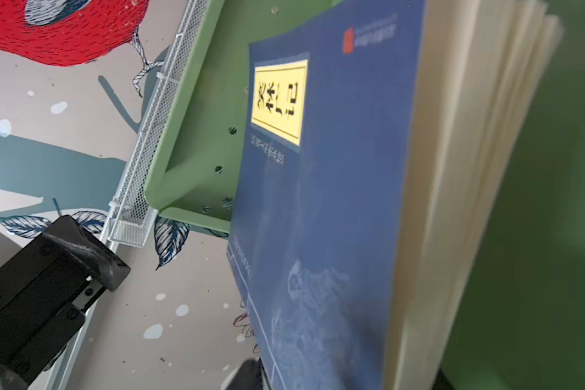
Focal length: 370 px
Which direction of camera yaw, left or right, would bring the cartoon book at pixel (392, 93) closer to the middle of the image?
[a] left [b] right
b

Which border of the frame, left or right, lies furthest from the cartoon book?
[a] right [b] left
b

